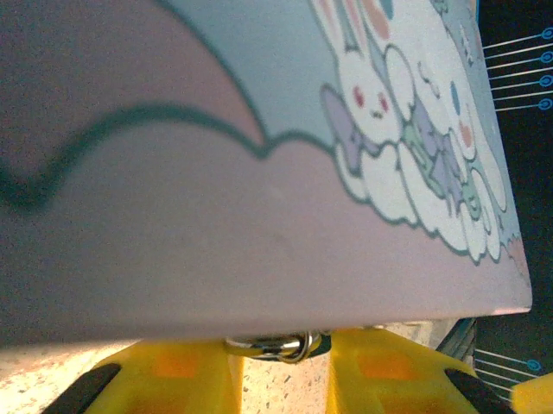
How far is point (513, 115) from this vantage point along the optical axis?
1.836 ft

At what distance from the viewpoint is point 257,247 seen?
50mm

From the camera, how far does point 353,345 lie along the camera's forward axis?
0.232ft

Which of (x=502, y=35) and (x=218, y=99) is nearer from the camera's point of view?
(x=218, y=99)

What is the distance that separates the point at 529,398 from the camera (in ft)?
0.370

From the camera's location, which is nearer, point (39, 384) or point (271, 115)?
point (271, 115)

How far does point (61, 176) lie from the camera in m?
0.035

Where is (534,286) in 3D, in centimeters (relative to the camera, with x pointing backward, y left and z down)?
(-54.8, -42.5, 13.3)

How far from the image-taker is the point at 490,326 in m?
0.590

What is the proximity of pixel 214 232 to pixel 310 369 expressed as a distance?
19.0cm

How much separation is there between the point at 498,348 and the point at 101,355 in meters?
0.681

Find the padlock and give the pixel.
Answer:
(276, 348)

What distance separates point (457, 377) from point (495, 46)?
27.22 inches

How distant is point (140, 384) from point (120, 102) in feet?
0.154

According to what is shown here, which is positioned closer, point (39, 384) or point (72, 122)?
point (72, 122)

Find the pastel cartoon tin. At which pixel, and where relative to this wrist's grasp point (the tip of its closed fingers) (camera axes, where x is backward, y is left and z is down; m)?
(260,216), offset (0.042, 0.004, -0.033)

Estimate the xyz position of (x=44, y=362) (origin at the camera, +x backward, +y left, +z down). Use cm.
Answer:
(-9.8, 6.8, 4.6)

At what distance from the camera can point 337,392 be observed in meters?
0.056

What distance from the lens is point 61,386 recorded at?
102mm
